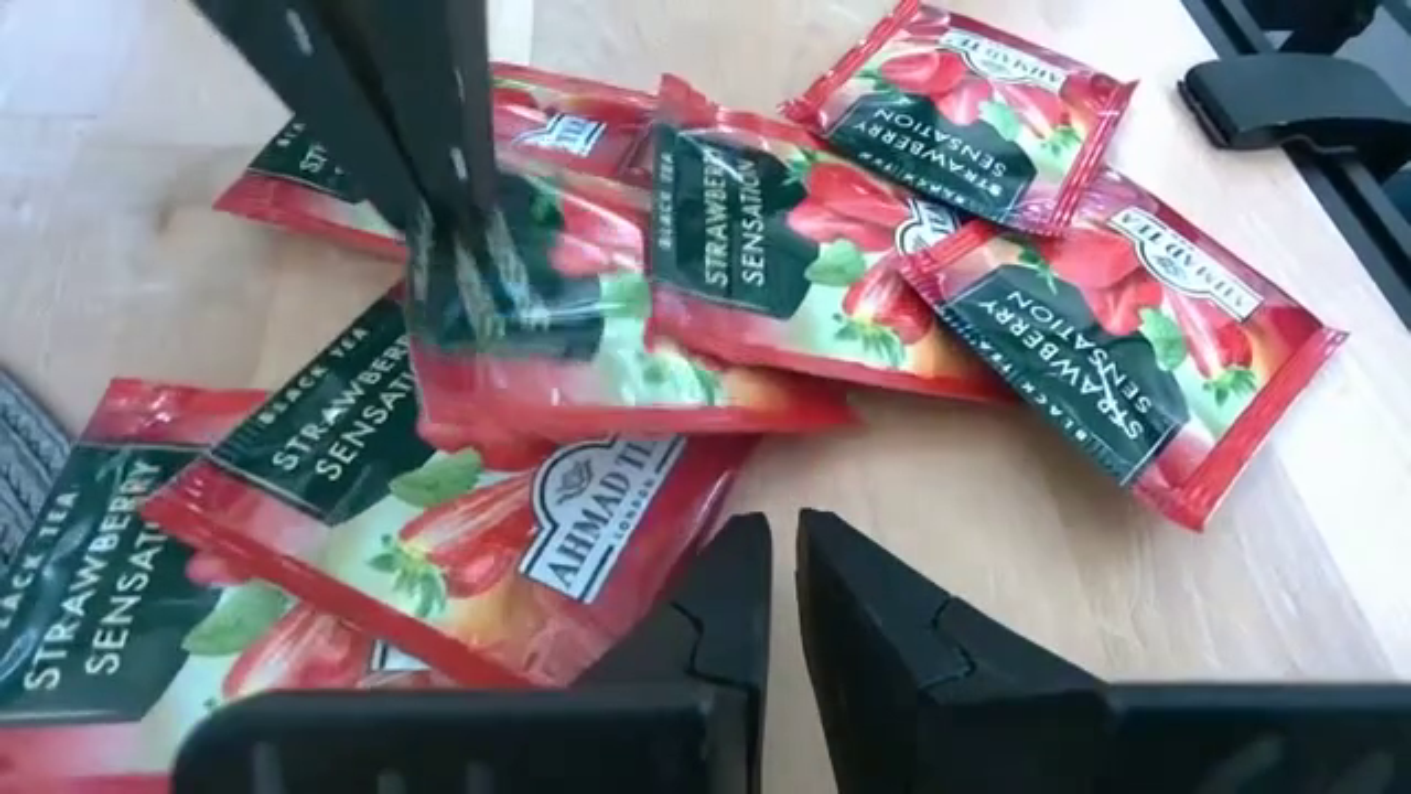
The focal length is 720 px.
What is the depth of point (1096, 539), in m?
0.124
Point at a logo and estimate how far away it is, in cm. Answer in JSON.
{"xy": [600, 477], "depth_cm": 11.7}
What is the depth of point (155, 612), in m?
0.103
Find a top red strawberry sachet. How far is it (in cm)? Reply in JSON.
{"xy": [785, 232], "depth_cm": 13.4}
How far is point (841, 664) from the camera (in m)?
0.083
